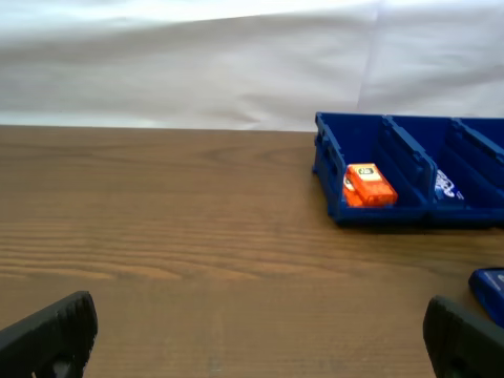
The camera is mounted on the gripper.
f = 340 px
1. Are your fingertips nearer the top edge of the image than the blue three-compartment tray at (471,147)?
No.
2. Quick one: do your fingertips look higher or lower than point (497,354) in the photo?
In the photo, the fingertips appear higher than point (497,354).
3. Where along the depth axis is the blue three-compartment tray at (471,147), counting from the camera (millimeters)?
About 431 mm from the camera.
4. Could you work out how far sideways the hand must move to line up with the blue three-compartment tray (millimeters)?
Estimate: 256 mm right.
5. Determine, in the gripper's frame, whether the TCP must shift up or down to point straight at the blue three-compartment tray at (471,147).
The gripper should go down.
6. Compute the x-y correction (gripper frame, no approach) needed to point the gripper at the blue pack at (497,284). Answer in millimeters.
You'd move 201 mm right and 129 mm down.
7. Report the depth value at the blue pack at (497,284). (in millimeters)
Roughly 293 mm.
